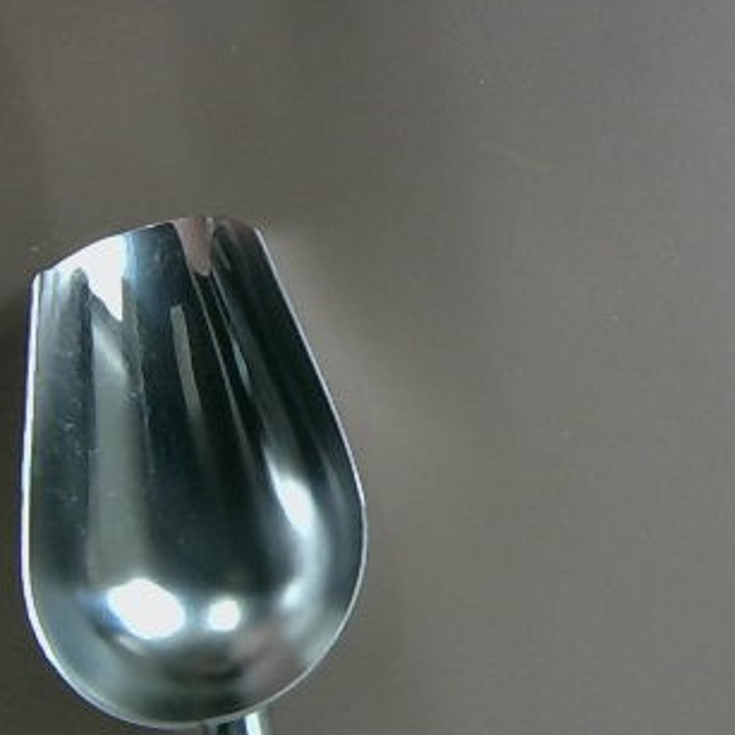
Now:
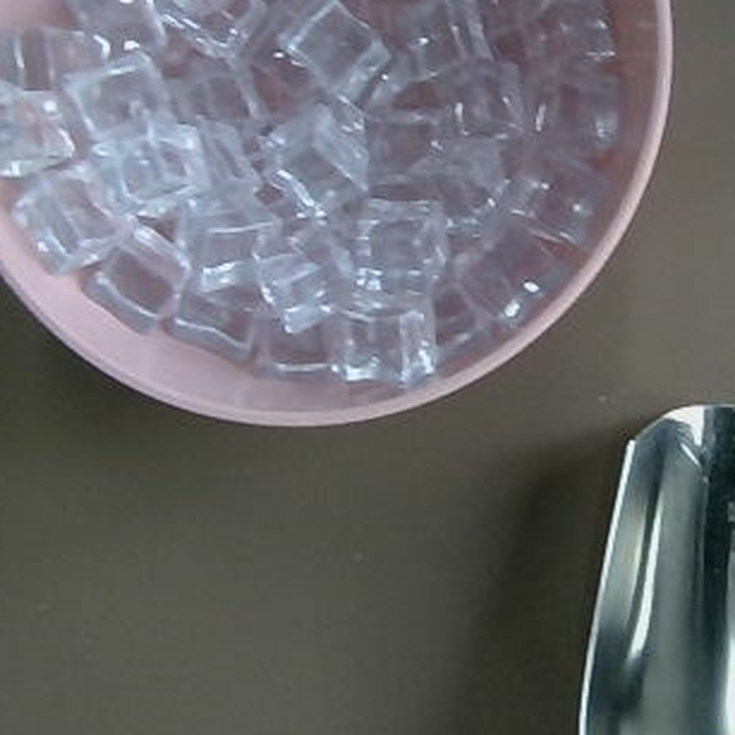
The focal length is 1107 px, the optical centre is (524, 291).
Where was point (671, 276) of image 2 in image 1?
[74, 102]
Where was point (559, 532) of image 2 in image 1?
[13, 398]
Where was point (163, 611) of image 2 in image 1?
out of view
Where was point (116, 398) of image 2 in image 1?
out of view
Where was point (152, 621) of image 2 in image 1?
out of view
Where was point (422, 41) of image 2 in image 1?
out of view
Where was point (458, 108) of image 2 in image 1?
out of view
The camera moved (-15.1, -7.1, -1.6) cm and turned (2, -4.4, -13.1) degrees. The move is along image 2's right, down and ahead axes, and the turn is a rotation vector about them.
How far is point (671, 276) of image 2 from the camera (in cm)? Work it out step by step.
Match in image 1: (74, 102)
Lens distortion: small
Corrected for the turn = (74, 102) rotated by (-2, 4.4, 13.1) degrees = (220, 61)
Shift in x = 220 - 671 = -451 px
Pixels from centre = 220 - 524 = -304 px
Depth = (focal length · move right - pixels from centre · move ahead) / shift = (1107 · (-15.1) - (-304) · (-1.6)) / (-451) = (-16715.7 - 486.4) / (-451) = -17202.1 / (-451) = 38.1 cm
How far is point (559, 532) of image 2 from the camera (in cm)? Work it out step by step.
Match in image 1: (13, 398)
Lens distortion: small
Corrected for the turn = (13, 398) rotated by (-2, 4.4, 13.1) degrees = (96, 327)
Shift in x = 96 - 559 = -463 px
Pixels from centre = 96 - 524 = -428 px
Depth = (focal length · move right - pixels from centre · move ahead) / shift = (1107 · (-15.1) - (-428) · (-1.6)) / (-463) = (-16715.7 - 684.8) / (-463) = -17400.5 / (-463) = 37.6 cm
